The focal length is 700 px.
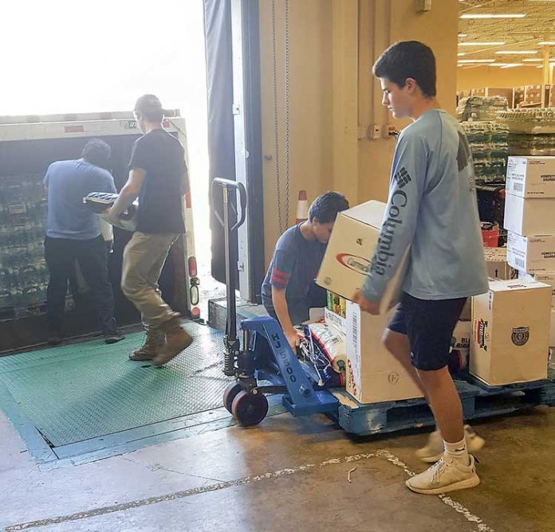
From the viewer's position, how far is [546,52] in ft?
63.0

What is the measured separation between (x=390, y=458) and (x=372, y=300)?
0.88 m

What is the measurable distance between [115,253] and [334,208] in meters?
2.89

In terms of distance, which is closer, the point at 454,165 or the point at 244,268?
the point at 454,165

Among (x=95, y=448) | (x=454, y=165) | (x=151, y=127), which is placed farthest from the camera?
(x=151, y=127)

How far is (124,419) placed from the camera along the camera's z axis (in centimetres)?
373

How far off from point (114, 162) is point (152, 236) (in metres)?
1.56

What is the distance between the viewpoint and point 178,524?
104 inches

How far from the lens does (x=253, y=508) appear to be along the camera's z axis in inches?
107

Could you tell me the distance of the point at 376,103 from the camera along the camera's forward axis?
5527mm

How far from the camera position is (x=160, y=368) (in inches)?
179

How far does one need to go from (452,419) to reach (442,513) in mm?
352

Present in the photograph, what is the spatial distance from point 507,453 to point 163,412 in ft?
5.85

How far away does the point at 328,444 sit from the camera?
326cm

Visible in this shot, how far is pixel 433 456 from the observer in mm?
3061

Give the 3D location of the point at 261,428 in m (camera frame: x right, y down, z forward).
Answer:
(-0.08, 0.81, 3.48)

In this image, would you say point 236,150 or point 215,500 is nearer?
point 215,500

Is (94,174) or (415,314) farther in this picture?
(94,174)

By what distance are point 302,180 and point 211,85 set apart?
40.7 inches

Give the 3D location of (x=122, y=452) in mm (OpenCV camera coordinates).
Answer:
(-733, 883, 3303)

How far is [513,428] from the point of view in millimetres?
3367

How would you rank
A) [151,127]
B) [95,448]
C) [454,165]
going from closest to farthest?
1. [454,165]
2. [95,448]
3. [151,127]

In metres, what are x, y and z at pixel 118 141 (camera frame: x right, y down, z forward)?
(-1.29, -1.01, 5.66)
